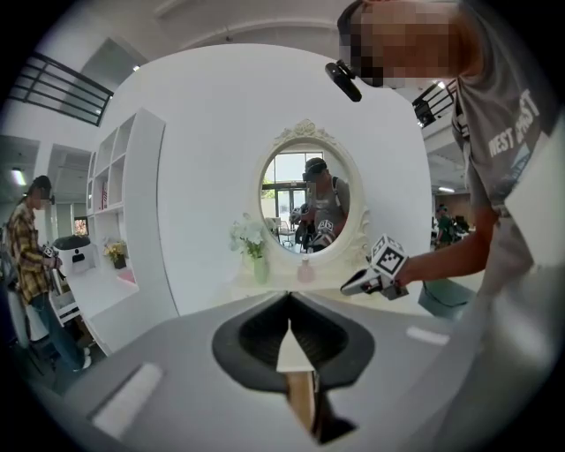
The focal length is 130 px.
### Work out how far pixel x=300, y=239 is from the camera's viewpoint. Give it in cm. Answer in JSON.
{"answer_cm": 68.0}

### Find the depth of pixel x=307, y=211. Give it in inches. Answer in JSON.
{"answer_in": 26.5}

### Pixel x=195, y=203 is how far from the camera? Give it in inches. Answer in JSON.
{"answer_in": 26.9}

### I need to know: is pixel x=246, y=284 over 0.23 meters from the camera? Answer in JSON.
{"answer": true}

